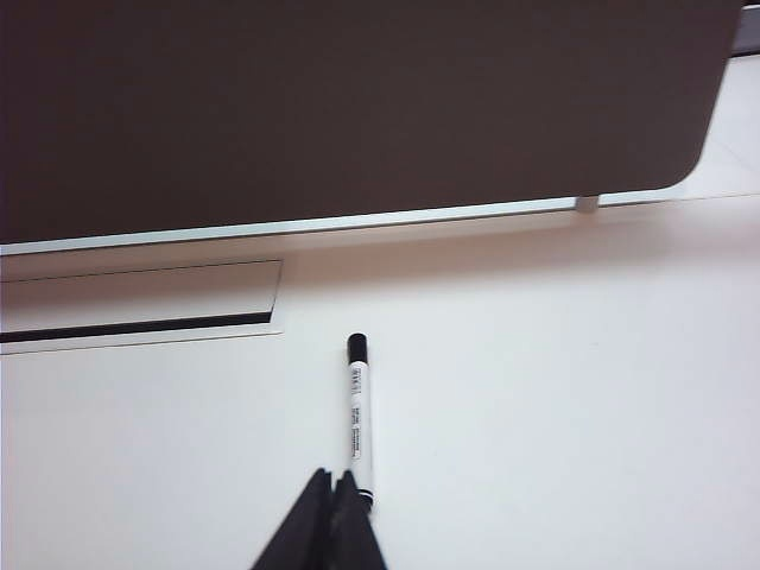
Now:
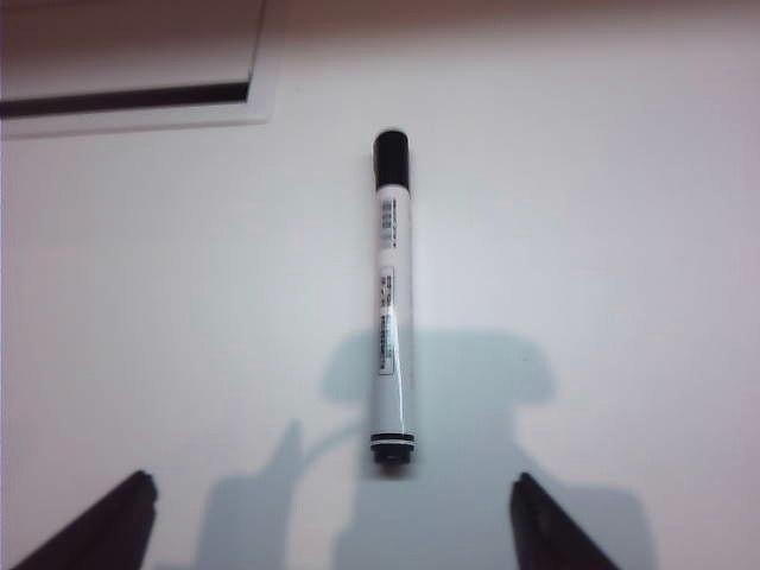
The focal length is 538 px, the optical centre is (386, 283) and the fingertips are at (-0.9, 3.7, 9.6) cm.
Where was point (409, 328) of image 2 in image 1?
[369, 436]
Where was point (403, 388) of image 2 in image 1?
[366, 467]
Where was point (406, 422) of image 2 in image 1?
[368, 484]
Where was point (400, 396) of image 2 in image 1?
[364, 469]
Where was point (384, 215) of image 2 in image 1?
[353, 377]
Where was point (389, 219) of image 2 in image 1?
[357, 379]
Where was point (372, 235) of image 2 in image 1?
[347, 389]
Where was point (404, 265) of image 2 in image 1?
[366, 402]
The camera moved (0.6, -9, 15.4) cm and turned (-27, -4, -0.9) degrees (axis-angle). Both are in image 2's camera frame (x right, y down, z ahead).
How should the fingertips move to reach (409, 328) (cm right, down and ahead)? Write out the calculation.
Same point in image 1: (369, 436)
Lens distortion: small
Without the rotation = (369, 436) rotated by (27, 4, 0.9) degrees = (407, 177)
Disparity in y = 177 − 328 = -151 px
Pixels from centre = 177 − 283 = -106 px
Depth = (focal length × move down − pixels from centre × move ahead) / disparity = (538 × (-9) − (-106) × 15.4) / (-151) = (-4842 − (-1632.4)) / (-151) = -3209.6 / (-151) = 21.3 cm
Right of the camera = (x − centre x) × depth / focal length = (409 − 386) × 21.3 / 538 = 0.9 cm
Down from the camera = (y − centre y) × depth / focal length = (328 − 283) × 21.3 / 538 = 1.8 cm
From the fingertips = (right, down, depth) − fingertips = (0.9, 1.8, 21.3) − (-0.9, 3.7, 9.6) = (1.8, -1.9, 11.7) cm
Would closing now pinch that exact spot? no
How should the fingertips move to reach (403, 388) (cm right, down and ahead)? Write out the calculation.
Same point in image 1: (366, 467)
Lens distortion: small
Without the rotation = (366, 467) rotated by (27, 4, 0.9) degrees = (404, 206)
Disparity in y = 206 − 388 = -182 px
Pixels from centre = 206 − 283 = -77 px
Depth = (focal length × move down − pixels from centre × move ahead) / disparity = (538 × (-9) − (-77) × 15.4) / (-182) = (-4842 − (-1185.8)) / (-182) = -3656.2 / (-182) = 20.1 cm
Right of the camera = (x − centre x) × depth / focal length = (403 − 386) × 20.1 / 538 = 0.6 cm
Down from the camera = (y − centre y) × depth / focal length = (388 − 283) × 20.1 / 538 = 3.9 cm
From the fingertips = (right, down, depth) − fingertips = (0.6, 3.9, 20.1) − (-0.9, 3.7, 9.6) = (1.5, 0.2, 10.5) cm
Would closing now pinch that exact spot? no
